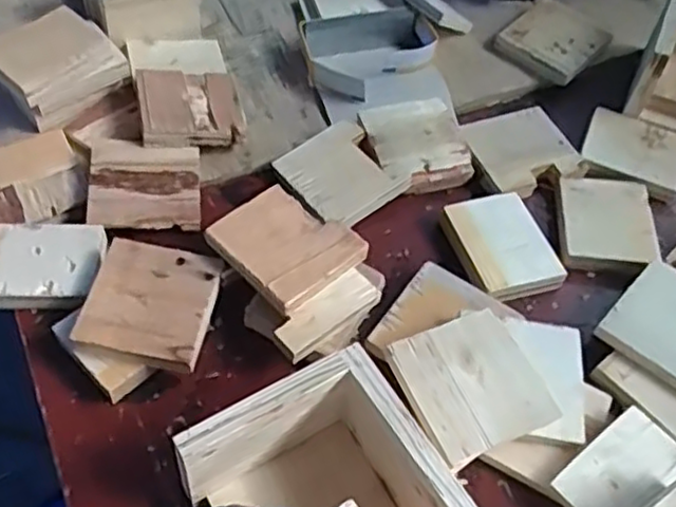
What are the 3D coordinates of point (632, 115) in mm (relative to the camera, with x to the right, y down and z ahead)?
(275, -129, 696)

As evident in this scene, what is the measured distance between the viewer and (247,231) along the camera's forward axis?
21.42 inches

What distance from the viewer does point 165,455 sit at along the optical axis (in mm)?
491

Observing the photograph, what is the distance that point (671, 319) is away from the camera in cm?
55.7

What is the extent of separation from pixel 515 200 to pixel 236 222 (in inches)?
9.35

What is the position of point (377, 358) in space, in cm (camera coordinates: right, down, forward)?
(2.9, 7.8, 53.9)

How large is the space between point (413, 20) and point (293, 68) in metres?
0.13

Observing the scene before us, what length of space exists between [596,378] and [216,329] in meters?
0.29

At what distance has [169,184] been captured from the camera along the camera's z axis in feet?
1.98

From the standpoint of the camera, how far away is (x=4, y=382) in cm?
122.1

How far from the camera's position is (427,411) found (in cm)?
48.8

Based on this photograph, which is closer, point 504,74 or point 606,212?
point 606,212

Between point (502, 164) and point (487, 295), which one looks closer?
point (487, 295)

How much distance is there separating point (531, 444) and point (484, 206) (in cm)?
20.6

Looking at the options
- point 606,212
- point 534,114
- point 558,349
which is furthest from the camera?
point 534,114

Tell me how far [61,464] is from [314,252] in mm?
228

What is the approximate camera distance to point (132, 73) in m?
0.68

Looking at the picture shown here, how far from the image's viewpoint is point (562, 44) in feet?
2.45

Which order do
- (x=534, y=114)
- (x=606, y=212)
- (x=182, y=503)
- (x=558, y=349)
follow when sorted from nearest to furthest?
1. (x=182, y=503)
2. (x=558, y=349)
3. (x=606, y=212)
4. (x=534, y=114)

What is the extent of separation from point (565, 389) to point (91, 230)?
0.38 m

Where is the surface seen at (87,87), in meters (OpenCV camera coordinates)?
(-0.222, -0.147, 0.636)

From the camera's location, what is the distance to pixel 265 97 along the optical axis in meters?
0.69

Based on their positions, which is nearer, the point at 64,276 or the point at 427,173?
the point at 64,276
